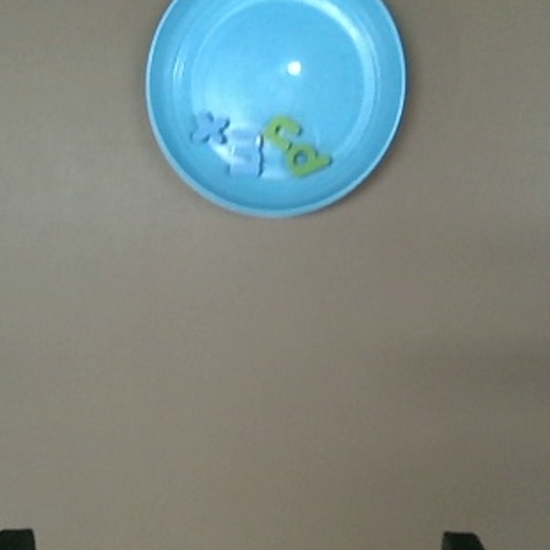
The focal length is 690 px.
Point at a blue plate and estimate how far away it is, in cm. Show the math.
Pixel: (278, 61)
Endpoints: (147, 81), (404, 81)
Apparent size = 404 - 147 = 257 px
Real size: about 19.7 cm
Depth = focal length * real size / apparent size = 690 * 19.7 / 257 = 52.9 cm
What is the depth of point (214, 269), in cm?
57.3
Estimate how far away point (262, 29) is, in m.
0.54
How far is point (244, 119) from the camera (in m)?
0.55
